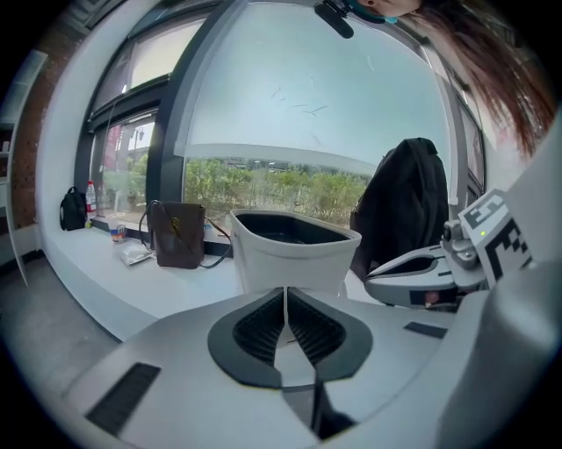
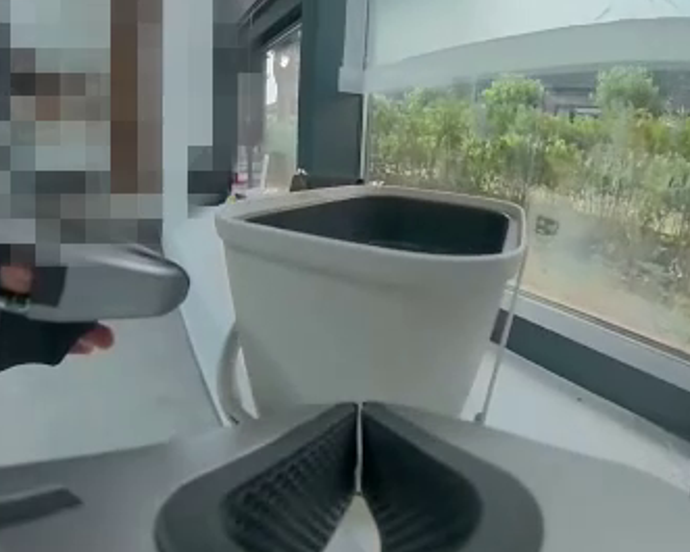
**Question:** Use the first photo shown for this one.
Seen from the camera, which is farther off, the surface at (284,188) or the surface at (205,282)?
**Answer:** The surface at (284,188).

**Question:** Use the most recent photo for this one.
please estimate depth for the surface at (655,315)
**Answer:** 27 cm.

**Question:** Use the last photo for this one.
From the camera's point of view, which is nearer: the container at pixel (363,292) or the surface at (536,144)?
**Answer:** The container at pixel (363,292).

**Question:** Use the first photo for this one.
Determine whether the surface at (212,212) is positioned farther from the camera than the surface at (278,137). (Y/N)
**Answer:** Y.

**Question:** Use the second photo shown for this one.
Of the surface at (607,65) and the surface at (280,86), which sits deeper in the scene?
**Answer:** The surface at (280,86).

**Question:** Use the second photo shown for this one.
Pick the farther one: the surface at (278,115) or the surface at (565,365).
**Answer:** The surface at (278,115).

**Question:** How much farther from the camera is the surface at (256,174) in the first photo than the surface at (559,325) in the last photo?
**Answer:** 15 cm.

